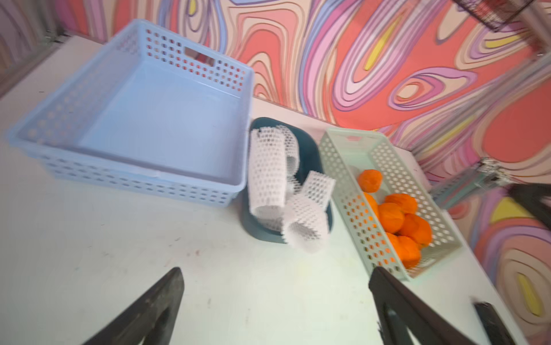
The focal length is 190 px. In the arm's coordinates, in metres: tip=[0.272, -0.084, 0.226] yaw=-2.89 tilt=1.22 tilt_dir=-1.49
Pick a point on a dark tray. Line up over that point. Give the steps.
Dark tray: at (308, 153)
Spot straight below the gripper: (204, 319)
Offset right in the image ≈ 0.169 m
Offset up in the image ≈ 0.312 m
Image right, in the arm's axes = (cos(yaw), sin(yaw)) = (cos(-2.89), sin(-2.89)) = (-0.969, -0.249)
Image up, in the arm's axes = (-sin(yaw), cos(yaw)) = (0.249, -0.969)
Move = offset right × image right + offset up × image up = 0.169 × (-0.969, -0.249) + 0.312 × (0.249, -0.969) = (-0.086, -0.344) m
Target = tip + move = (0.272, -0.084) + (-0.086, -0.344) = (0.186, -0.428) m
Distance to move = √((-0.086)² + (-0.344)²) = 0.355 m
Lined up before moving (within 0.02 m)? 0.355 ≥ 0.02, so no
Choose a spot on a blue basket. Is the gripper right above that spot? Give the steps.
Blue basket: at (142, 126)
Spot straight below the gripper: (204, 319)
Offset right in the image ≈ -0.175 m
Offset up in the image ≈ 0.262 m
Image right, in the arm's axes = (cos(yaw), sin(yaw)) = (cos(-2.89), sin(-2.89)) = (-0.969, -0.249)
Image up, in the arm's axes = (-sin(yaw), cos(yaw)) = (0.249, -0.969)
Move = offset right × image right + offset up × image up = -0.175 × (-0.969, -0.249) + 0.262 × (0.249, -0.969) = (0.235, -0.210) m
Target = tip + move = (0.272, -0.084) + (0.235, -0.210) = (0.507, -0.294) m
Distance to move = √(0.235² + (-0.210)²) = 0.315 m
Lined up (within 0.02 m)? 0.315 ≥ 0.02, so no
